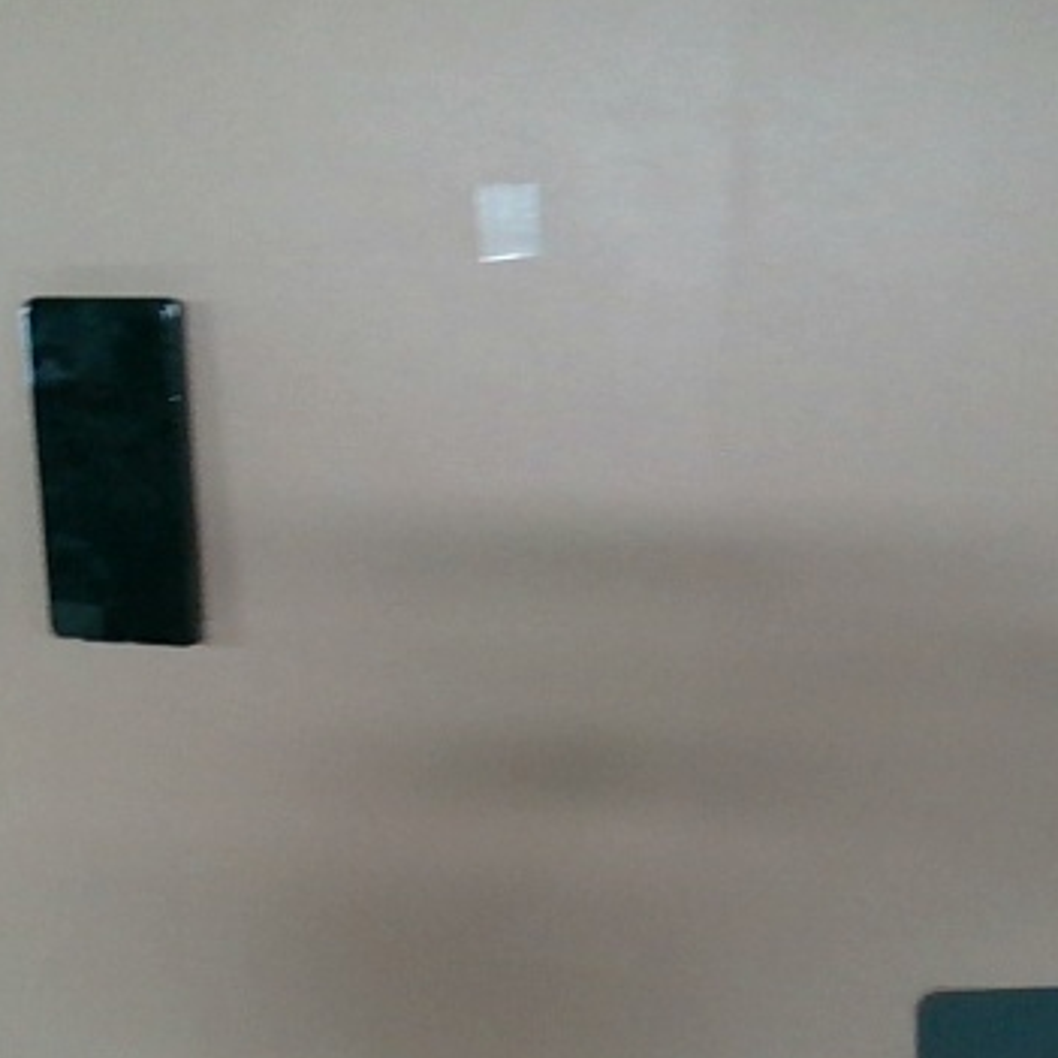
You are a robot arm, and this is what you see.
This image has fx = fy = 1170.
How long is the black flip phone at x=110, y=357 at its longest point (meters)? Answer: It comes to about 0.154 m.
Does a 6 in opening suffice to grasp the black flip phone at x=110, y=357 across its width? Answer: Yes.
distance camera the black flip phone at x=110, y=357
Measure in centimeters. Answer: Roughly 51.6 cm from the viewpoint.
